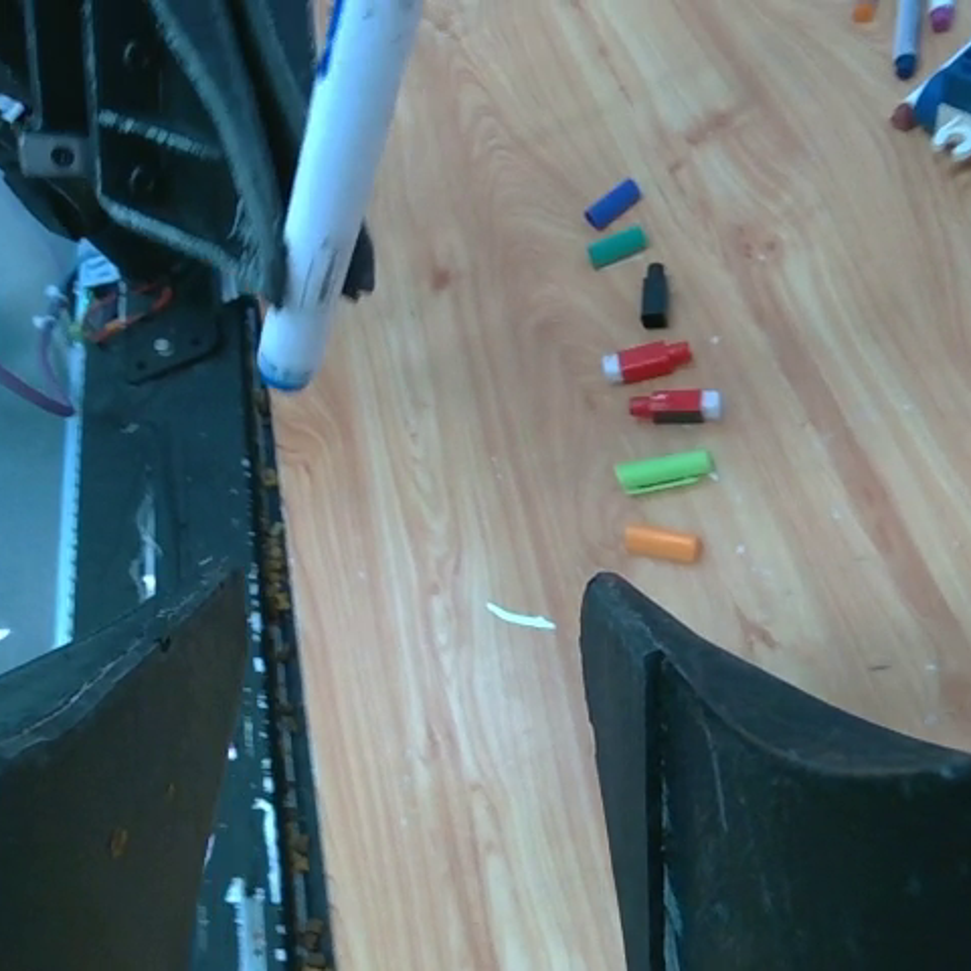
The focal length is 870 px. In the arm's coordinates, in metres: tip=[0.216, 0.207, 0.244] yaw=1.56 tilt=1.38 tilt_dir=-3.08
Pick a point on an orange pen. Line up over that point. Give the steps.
Orange pen: pixel (648, 541)
Where the gripper would land: (630, 791)
Error right in the image ≈ 0.018 m
Error up in the image ≈ 0.100 m
Image right, in the arm's axes = (cos(yaw), sin(yaw)) = (cos(1.56), sin(1.56)) = (0.011, 1.000)
Image up, in the arm's axes = (-sin(yaw), cos(yaw)) = (-1.000, 0.011)
Move = error right × image right + error up × image up = 0.018 × (0.011, 1.000) + 0.100 × (-1.000, 0.011) = (-0.100, 0.019) m
Goal = tip + move = (0.216, 0.207) + (-0.100, 0.019) = (0.116, 0.226) m
Length of the move = √((-0.100)² + 0.019²) = 0.102 m
Lined up before moving (within 0.02 m)? 0.102 ≥ 0.02, so no
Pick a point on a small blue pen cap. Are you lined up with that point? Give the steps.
Small blue pen cap: pixel (618, 201)
Where the gripper would land: (630, 791)
Error right in the image ≈ 0.024 m
Error up in the image ≈ 0.297 m
Image right, in the arm's axes = (cos(yaw), sin(yaw)) = (cos(1.56), sin(1.56)) = (0.011, 1.000)
Image up, in the arm's axes = (-sin(yaw), cos(yaw)) = (-1.000, 0.011)
Move = error right × image right + error up × image up = 0.024 × (0.011, 1.000) + 0.297 × (-1.000, 0.011) = (-0.297, 0.027) m
Goal = tip + move = (0.216, 0.207) + (-0.297, 0.027) = (-0.081, 0.234) m
Length of the move = √((-0.297)² + 0.027²) = 0.298 m
Lined up (within 0.02 m)? 0.298 ≥ 0.02, so no
